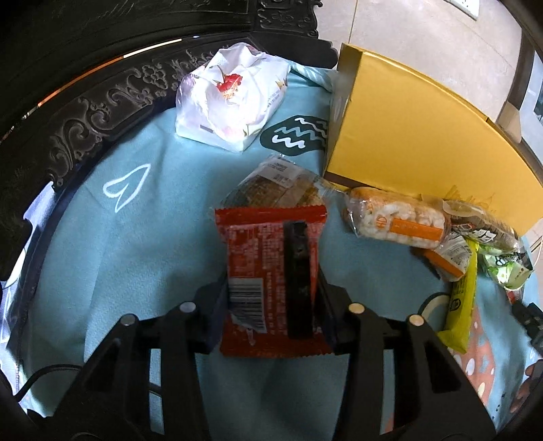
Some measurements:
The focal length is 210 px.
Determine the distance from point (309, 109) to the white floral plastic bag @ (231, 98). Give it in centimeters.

14.1

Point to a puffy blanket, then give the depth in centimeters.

not in frame

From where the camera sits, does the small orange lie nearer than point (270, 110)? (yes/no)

no small orange visible

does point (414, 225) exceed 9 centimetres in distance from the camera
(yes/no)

yes

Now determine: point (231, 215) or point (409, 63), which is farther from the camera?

point (409, 63)

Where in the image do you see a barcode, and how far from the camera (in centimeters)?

(247, 304), 8.6 centimetres

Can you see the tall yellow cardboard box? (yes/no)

yes

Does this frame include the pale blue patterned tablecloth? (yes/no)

yes

